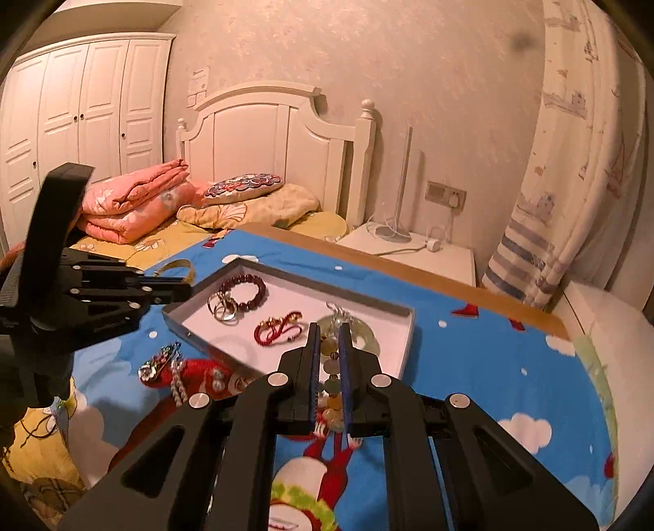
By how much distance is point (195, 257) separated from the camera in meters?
0.445

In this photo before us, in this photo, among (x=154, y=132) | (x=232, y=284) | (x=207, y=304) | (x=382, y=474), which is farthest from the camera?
(x=154, y=132)

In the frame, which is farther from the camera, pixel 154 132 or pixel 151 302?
pixel 154 132

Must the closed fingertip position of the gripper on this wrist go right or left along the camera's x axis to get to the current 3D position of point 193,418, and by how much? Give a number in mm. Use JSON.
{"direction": "left", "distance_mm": 41}

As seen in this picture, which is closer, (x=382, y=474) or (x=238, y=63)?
(x=382, y=474)

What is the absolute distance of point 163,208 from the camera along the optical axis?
987 millimetres

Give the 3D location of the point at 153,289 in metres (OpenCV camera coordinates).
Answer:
(-0.145, 0.016, 0.172)

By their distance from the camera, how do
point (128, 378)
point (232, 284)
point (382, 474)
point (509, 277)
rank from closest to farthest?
1. point (382, 474)
2. point (128, 378)
3. point (232, 284)
4. point (509, 277)

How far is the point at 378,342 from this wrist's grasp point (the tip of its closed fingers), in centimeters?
19.4

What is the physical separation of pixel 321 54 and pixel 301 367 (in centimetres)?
137.1

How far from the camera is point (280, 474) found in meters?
0.158

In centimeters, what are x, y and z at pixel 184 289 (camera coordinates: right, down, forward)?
(-12.8, 1.7, 19.6)

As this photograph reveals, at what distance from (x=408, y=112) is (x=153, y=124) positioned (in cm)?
212.8

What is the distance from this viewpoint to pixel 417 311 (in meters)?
0.364

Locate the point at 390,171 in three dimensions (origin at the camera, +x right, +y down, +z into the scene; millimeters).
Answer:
(276, -437, 1038)

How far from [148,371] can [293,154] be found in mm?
1197

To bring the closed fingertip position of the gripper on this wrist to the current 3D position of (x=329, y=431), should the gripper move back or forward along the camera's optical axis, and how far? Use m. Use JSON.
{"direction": "forward", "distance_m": 0.071}

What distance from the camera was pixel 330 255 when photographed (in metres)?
0.498

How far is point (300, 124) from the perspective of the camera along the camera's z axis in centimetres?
108.5

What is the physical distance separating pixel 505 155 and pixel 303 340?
1.031m

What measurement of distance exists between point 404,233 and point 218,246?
0.792 meters

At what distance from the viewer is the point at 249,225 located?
2.030 feet

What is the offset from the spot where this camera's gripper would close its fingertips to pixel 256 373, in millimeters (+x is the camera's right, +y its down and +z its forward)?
(-71, 64, 93)

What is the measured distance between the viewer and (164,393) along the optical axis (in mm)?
203

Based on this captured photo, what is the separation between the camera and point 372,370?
0.090m

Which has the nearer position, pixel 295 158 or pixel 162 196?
pixel 162 196

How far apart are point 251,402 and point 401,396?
47 mm
